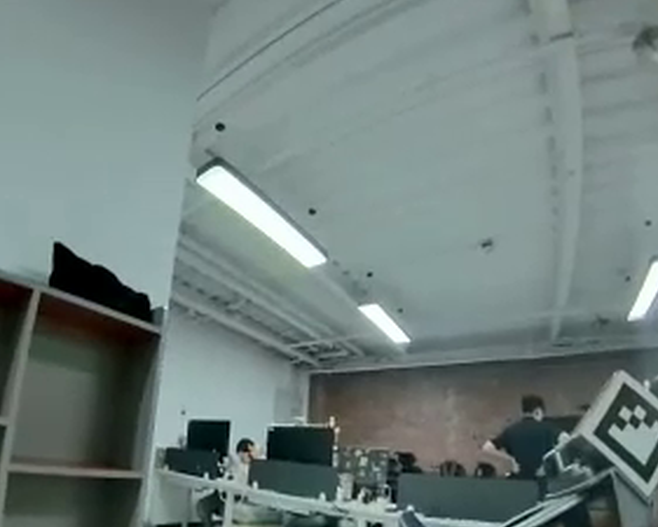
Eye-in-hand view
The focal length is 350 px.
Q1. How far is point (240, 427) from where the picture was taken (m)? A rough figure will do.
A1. 4.30 m.

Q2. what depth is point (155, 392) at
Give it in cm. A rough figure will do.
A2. 56 cm.

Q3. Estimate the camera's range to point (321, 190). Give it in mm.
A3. 2753 mm.

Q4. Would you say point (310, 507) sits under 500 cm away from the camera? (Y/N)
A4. Y.

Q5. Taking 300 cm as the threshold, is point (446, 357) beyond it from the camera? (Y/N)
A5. Y.

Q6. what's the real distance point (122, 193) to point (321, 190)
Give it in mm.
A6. 2051 mm.

